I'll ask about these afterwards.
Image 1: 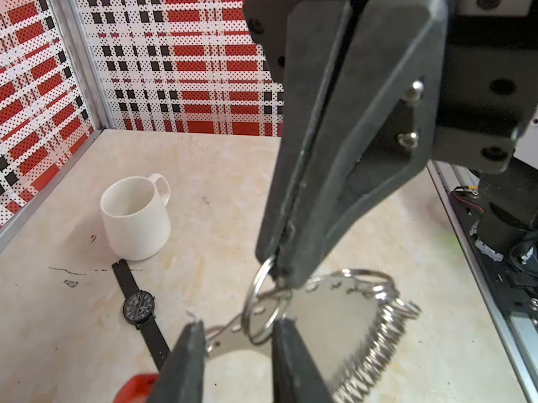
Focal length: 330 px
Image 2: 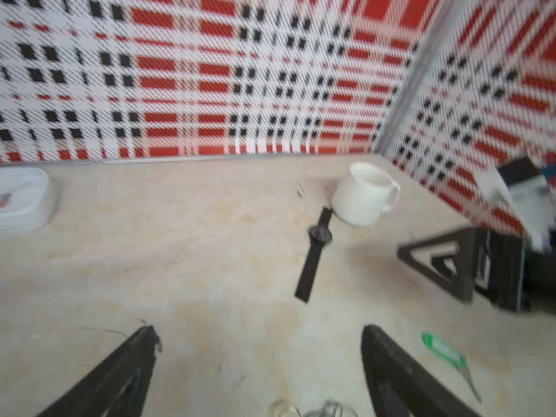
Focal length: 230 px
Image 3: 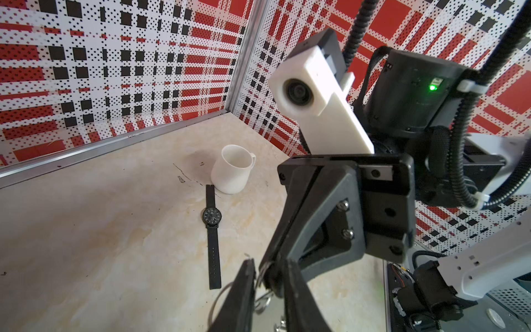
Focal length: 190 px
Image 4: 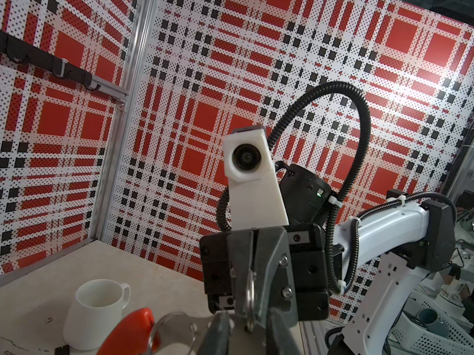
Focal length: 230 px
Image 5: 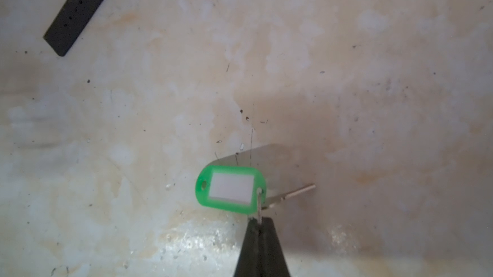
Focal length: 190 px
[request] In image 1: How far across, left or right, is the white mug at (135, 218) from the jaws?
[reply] Estimate: 135 millimeters to the left.
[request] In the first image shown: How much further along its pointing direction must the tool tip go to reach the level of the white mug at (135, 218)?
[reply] About 302 millimeters along the axis.
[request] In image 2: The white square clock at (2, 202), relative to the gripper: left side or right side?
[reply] From what I can see, left.
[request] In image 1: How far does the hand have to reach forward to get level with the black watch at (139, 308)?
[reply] Approximately 237 millimeters.
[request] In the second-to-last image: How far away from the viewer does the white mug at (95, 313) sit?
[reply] It's roughly 402 millimeters from the lens.
